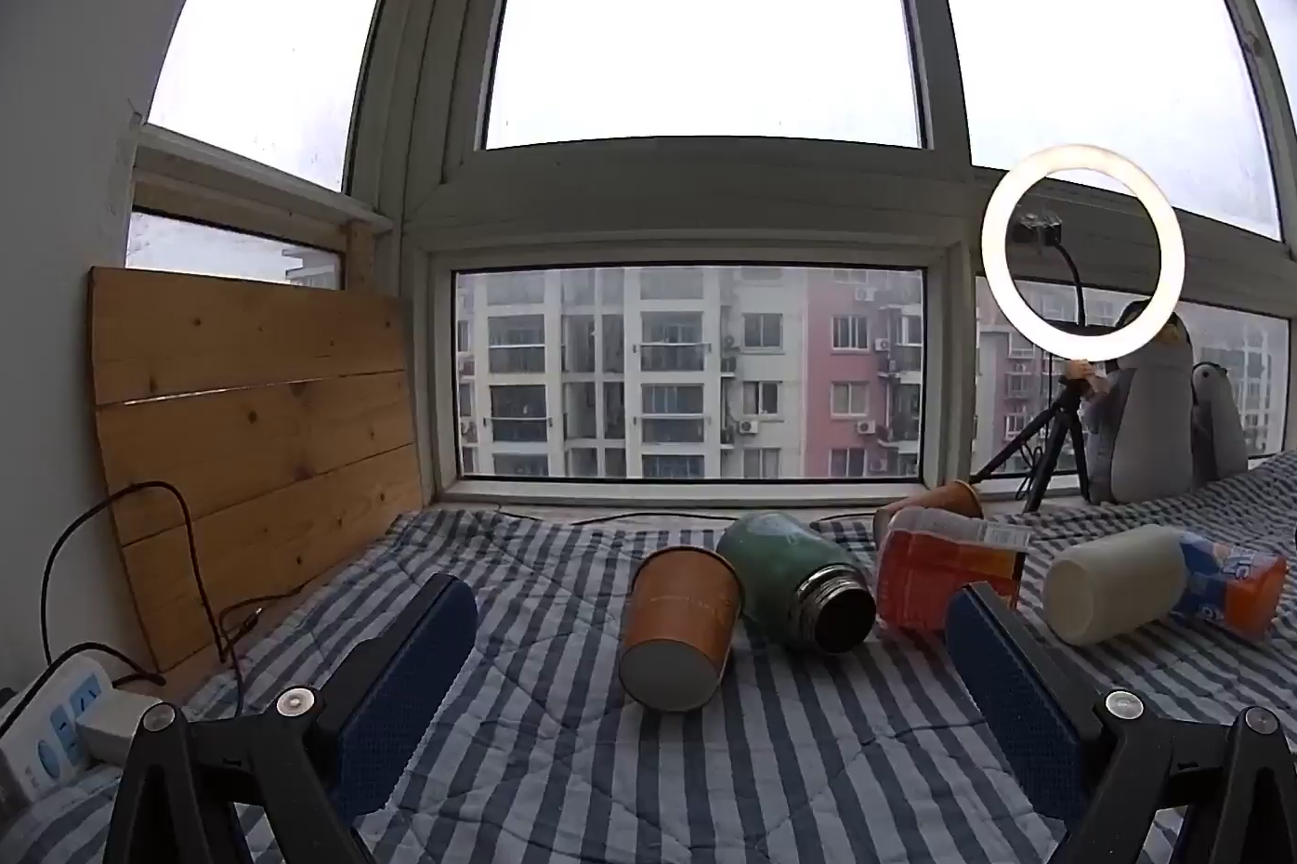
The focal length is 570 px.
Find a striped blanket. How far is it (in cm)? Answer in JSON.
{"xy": [710, 800], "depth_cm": 20.8}
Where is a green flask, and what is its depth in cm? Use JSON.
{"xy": [795, 582], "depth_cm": 33.6}
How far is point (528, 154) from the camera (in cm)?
64.7
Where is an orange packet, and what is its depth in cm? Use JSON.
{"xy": [933, 568], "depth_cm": 33.4}
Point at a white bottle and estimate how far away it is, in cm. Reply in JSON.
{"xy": [1119, 583], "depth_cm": 29.5}
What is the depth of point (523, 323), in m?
0.735
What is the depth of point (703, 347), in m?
0.742
